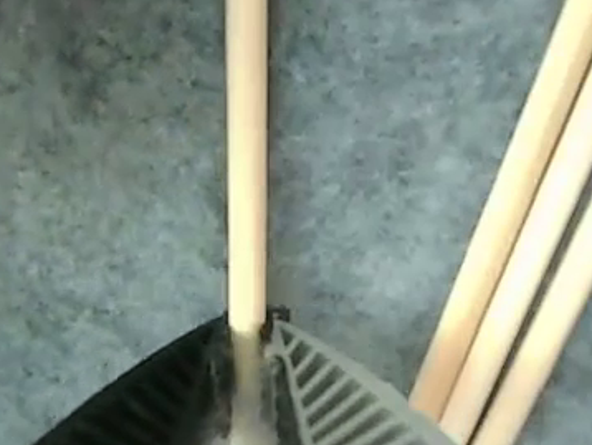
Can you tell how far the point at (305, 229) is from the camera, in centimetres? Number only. 11.8
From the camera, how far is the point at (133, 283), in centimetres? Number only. 12.3
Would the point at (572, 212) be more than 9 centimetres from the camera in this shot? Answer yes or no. Yes.
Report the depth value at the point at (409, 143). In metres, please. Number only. 0.112
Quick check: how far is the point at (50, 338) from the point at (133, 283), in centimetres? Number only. 1.9
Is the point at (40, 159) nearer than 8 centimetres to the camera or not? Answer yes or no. No.
